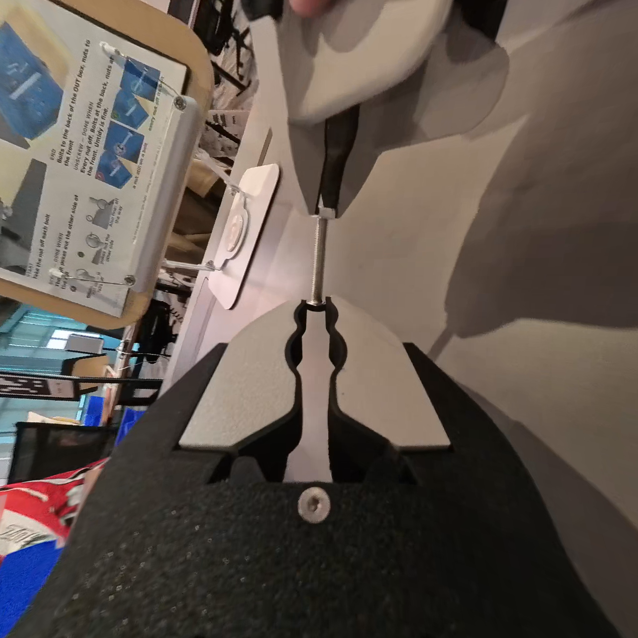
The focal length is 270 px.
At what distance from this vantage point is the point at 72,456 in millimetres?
1245

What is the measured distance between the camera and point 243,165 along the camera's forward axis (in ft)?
1.690

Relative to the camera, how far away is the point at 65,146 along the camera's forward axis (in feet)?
0.922

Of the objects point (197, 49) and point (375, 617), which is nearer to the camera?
point (375, 617)

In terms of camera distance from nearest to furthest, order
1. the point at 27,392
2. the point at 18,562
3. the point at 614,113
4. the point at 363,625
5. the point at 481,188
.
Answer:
the point at 363,625
the point at 614,113
the point at 481,188
the point at 18,562
the point at 27,392

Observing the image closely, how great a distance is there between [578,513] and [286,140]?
0.172 m

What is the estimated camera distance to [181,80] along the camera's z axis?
10.83 inches

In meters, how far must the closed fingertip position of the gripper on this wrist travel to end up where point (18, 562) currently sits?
0.843

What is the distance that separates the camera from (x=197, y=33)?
3.268 meters

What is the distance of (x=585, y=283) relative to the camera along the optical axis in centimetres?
11.1

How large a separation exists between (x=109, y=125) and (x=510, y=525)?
42.1 centimetres

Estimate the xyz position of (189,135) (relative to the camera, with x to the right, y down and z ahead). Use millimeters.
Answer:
(-138, -195, 284)

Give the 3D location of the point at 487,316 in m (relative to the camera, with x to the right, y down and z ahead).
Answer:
(0.086, -0.001, 0.137)

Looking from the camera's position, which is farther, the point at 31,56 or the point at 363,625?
the point at 31,56

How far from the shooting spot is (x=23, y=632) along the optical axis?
39 mm

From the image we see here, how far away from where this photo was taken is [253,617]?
0.123 feet

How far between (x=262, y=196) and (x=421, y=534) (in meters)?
0.423

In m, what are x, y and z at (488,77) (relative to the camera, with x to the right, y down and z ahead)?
(0.053, -0.075, 0.083)

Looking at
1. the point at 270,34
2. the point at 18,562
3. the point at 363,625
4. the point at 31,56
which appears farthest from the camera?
the point at 18,562

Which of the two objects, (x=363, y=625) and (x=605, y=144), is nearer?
(x=363, y=625)

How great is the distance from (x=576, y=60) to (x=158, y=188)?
0.328 m

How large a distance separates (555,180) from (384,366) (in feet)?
0.418

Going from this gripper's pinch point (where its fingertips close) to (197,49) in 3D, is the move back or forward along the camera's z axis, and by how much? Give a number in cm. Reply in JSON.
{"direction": "forward", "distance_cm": 13.1}

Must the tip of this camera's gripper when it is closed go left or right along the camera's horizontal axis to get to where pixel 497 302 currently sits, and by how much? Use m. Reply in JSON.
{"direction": "right", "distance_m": 0.091}

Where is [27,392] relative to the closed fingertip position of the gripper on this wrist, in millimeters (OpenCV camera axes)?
(-1105, 290, 871)

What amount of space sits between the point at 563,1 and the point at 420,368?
0.686ft

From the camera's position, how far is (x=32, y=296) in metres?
0.313
